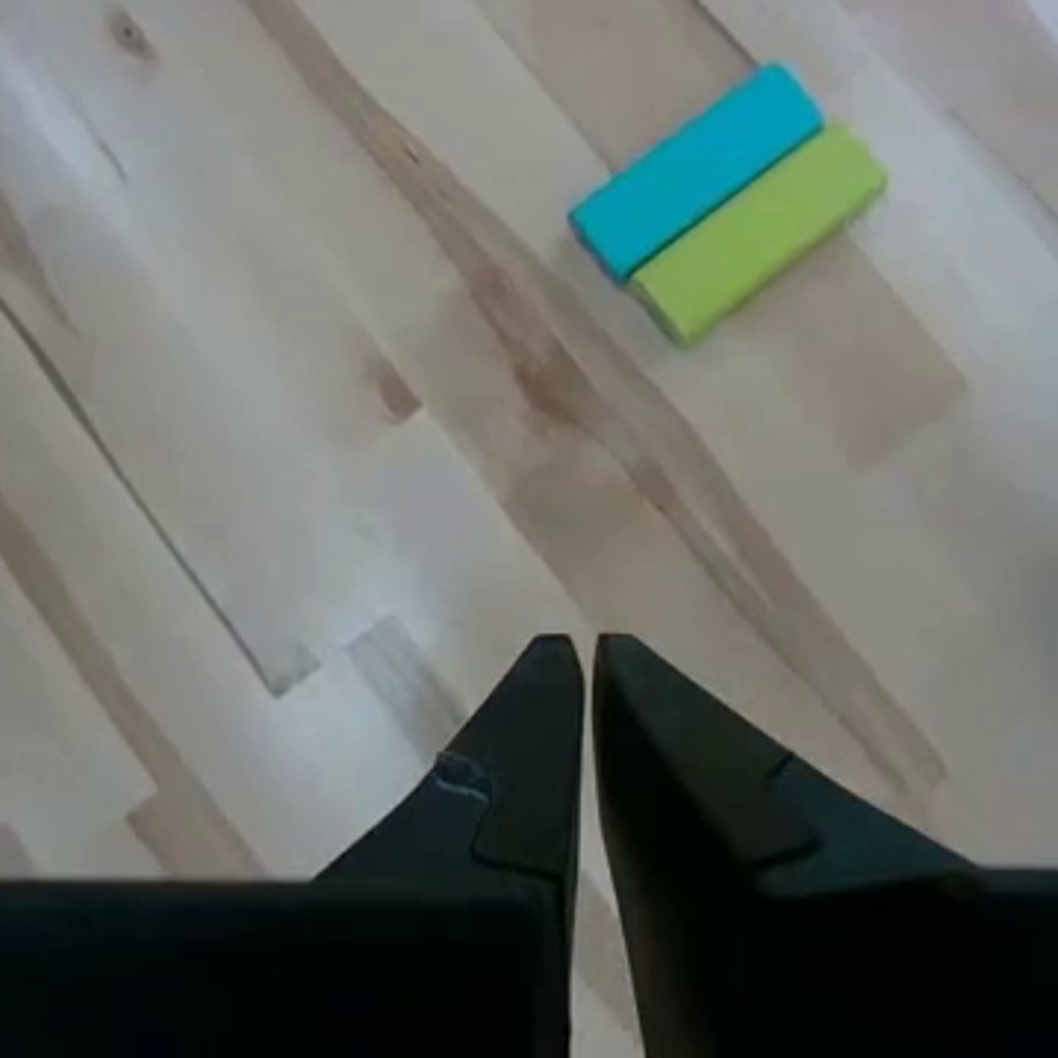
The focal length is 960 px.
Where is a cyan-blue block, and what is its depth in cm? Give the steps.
Location: (708, 160)
Edge pixels: (590, 251), (800, 89)
Size in pixels = √((800 - 590)² + (251 - 89)²) = 265 px
Actual size ≈ 7.7 cm
Distance from the camera = focal length · actual size / size in pixels = 960 · 7.7 / 265 = 27.9 cm
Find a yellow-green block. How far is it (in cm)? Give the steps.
Location: (826, 178)
Edge pixels: (654, 313), (864, 150)
Size in pixels = √((864 - 654)² + (313 - 150)²) = 266 px
Actual size ≈ 7.7 cm
Distance from the camera = focal length · actual size / size in pixels = 960 · 7.7 / 266 = 27.8 cm
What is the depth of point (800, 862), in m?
0.060
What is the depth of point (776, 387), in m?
0.284
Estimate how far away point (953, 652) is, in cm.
27.4
